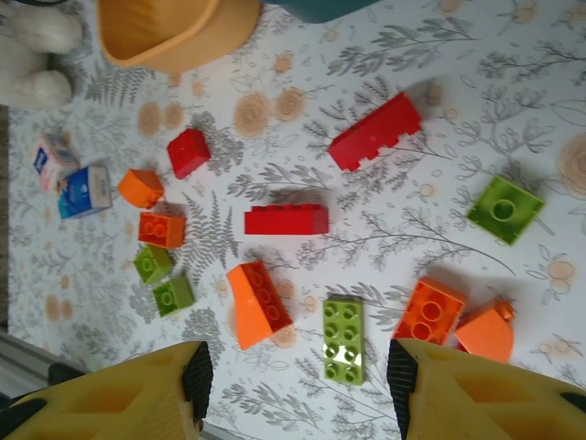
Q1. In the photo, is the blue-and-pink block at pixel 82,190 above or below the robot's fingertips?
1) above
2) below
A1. 1)

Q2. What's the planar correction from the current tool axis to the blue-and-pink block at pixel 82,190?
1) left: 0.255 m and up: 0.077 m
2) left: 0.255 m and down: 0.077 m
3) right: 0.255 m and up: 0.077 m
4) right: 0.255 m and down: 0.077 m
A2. 2)

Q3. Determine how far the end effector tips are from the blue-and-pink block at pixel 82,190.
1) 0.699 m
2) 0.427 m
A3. 2)

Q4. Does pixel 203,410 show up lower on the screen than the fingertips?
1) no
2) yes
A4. 2)

